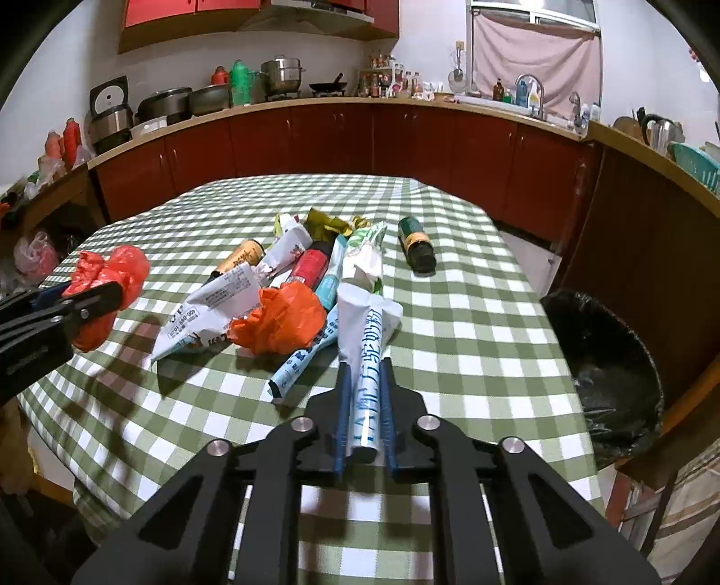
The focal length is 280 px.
Does the gap between the lens and the red can near [311, 268] exceed 80 mm? -> Yes
How far is the point at [320, 178] from where the picture was taken, in mm? -> Approx. 518 mm
What's the z-distance of the worktop near [351, 98] from the camera, in mm? -> Approx. 1480 mm
How far off is the orange bag near [281, 320] from whoever took this picture, in mm? -> Approx. 145 mm
